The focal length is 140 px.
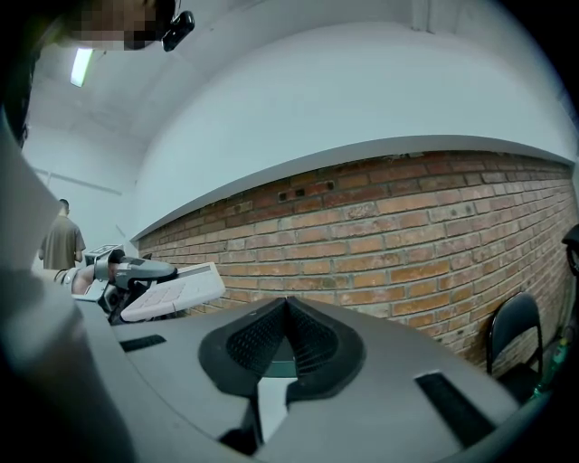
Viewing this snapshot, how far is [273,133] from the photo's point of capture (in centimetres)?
44.4

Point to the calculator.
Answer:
(176, 292)

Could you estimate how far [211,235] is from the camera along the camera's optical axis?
71.5 cm

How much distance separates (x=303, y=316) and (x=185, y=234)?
1.067 meters

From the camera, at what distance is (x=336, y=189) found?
0.488 meters

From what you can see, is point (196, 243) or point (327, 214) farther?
point (196, 243)

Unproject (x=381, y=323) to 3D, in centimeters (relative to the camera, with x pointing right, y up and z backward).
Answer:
(5.3, -5.4, -6.1)

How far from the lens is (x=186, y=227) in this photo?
0.835m

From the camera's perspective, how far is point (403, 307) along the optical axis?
1.130 feet

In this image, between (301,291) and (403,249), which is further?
(301,291)

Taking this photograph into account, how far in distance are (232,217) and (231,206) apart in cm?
6.1

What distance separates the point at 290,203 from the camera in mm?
551

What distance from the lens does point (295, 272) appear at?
0.508 metres

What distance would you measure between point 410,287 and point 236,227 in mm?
756

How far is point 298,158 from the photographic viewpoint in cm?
40.7

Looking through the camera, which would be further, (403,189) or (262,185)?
(262,185)

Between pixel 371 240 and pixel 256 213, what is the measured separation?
48.0cm

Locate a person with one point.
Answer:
(62,240)

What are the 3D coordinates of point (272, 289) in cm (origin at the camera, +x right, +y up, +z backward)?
(-7.0, -24.5, -53.2)
